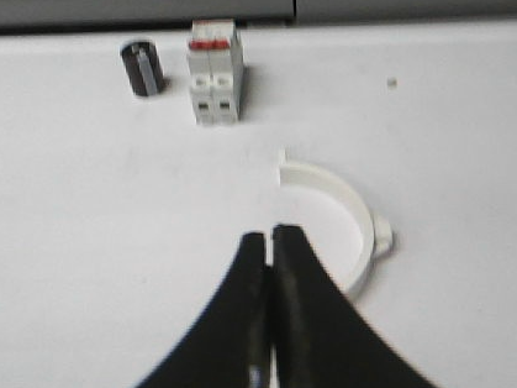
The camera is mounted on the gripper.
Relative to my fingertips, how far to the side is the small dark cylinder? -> 11.0 cm to the left
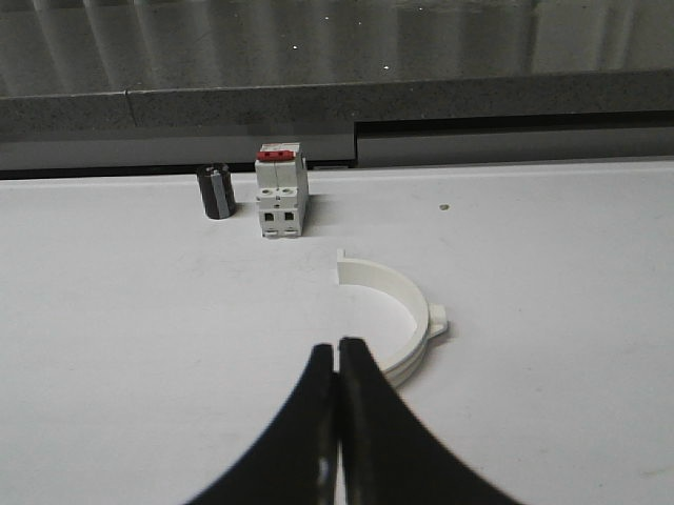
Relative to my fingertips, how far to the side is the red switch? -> 6.2 cm to the left
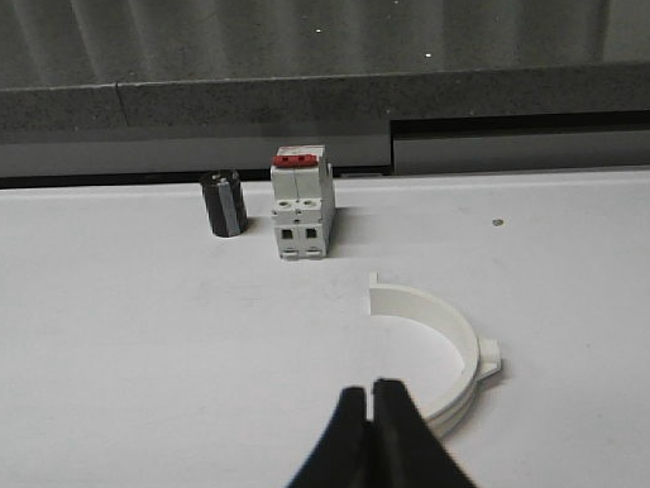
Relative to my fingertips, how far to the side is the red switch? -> 6.5 cm to the left
